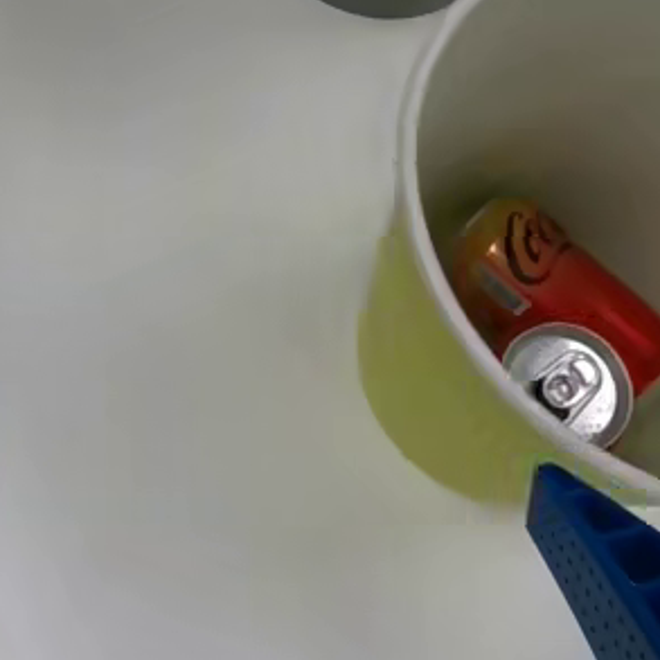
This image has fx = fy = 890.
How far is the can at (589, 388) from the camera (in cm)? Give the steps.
True size ~ 6.2 cm
Edges: (529, 332), (627, 423)
Size in the image = sqrt((627 - 529)**2 + (423 - 332)**2) = 134 px
Depth = focal length * true size / size in the image = 890 * 6.2 / 134 = 41.2 cm
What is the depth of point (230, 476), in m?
0.478
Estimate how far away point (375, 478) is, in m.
0.478
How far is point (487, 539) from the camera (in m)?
0.466
